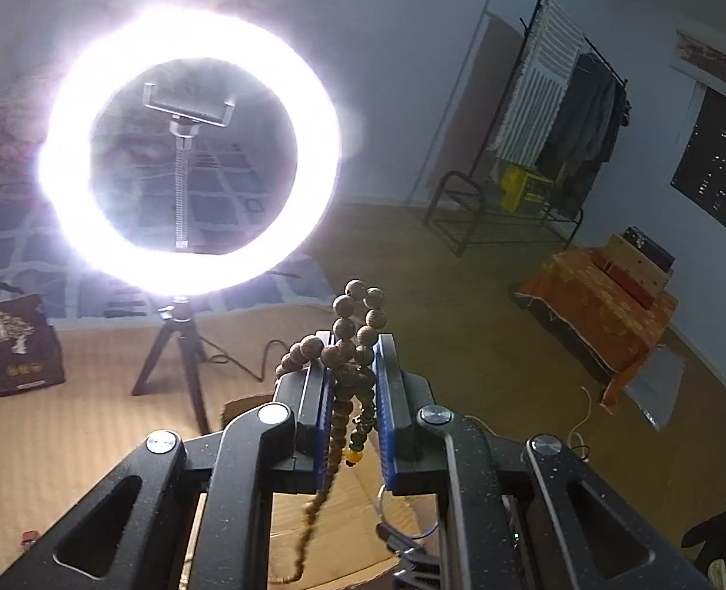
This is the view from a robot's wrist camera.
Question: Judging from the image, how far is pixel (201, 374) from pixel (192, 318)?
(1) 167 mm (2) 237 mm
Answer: 1

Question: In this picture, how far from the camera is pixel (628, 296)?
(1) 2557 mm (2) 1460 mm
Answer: 2

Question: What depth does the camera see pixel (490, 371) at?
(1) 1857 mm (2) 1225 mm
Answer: 2

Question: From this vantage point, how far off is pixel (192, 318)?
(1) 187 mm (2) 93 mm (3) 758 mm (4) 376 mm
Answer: 4

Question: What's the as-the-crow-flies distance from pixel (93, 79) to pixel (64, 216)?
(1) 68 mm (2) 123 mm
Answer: 2

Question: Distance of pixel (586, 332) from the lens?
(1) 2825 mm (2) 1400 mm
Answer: 2

